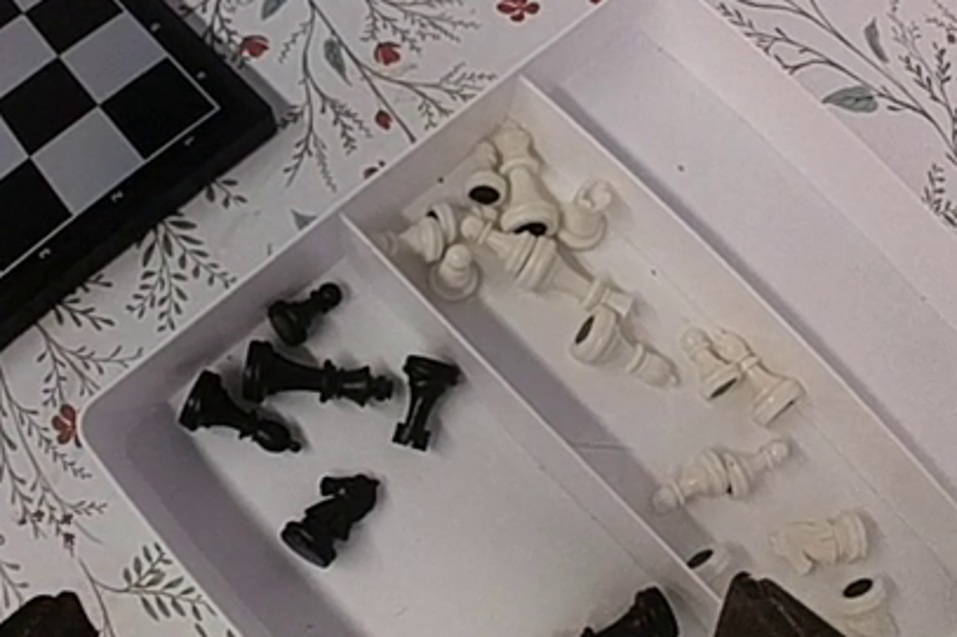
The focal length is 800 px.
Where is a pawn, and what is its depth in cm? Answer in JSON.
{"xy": [208, 407], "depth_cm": 23.2}
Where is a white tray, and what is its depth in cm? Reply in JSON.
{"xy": [944, 424], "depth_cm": 24.8}
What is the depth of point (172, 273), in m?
0.27
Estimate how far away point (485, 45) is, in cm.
31.2
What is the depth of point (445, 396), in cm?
25.0
